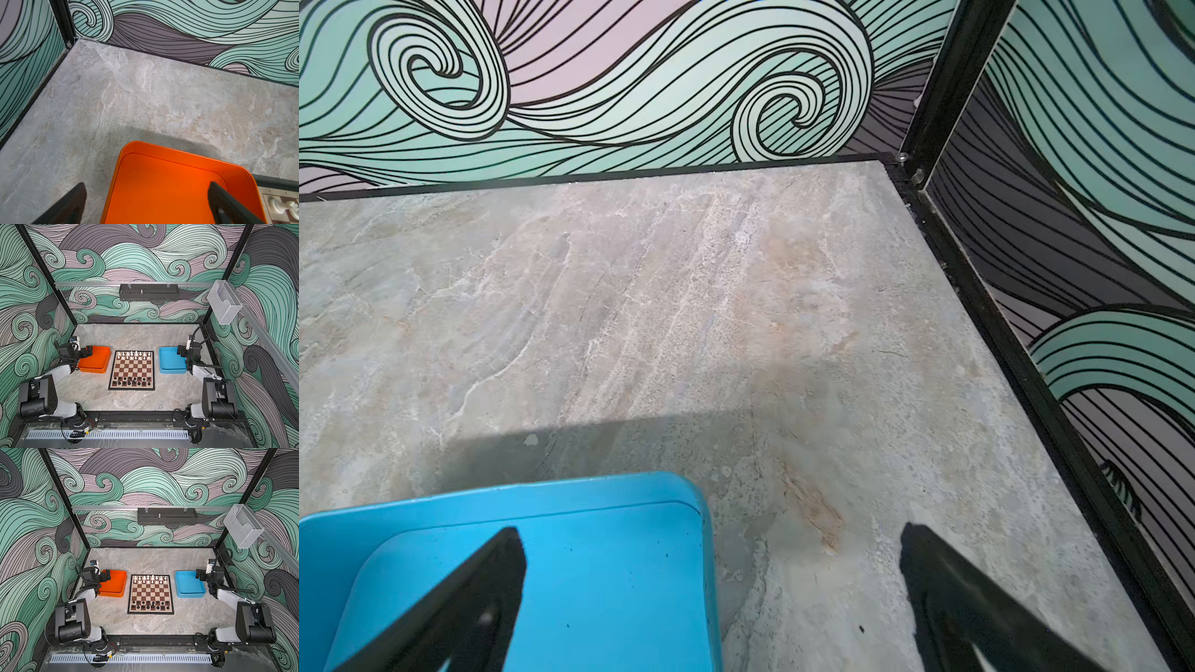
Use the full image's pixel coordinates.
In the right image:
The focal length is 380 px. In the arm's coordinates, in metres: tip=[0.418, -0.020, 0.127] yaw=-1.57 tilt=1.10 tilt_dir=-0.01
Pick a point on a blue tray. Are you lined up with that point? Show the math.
Blue tray: at (600, 570)
Going straight down, the gripper lands at: (704, 576)
Offset right in the image ~ -0.054 m
Offset up in the image ~ 0.008 m
Image right, in the arm's axes = (cos(yaw), sin(yaw)) = (cos(-1.57), sin(-1.57)) = (0.001, -1.000)
Image up, in the arm's axes = (-sin(yaw), cos(yaw)) = (1.000, 0.001)
Move = offset right * image right + offset up * image up = -0.054 * (0.001, -1.000) + 0.008 * (1.000, 0.001) = (0.008, 0.054) m
New position = tip + move = (0.418, -0.020) + (0.008, 0.054) = (0.426, 0.034) m
Distance to move = sqrt(0.008**2 + 0.054**2) = 0.055 m
Lined up (within 0.02 m)? 0.055 >= 0.02, so no
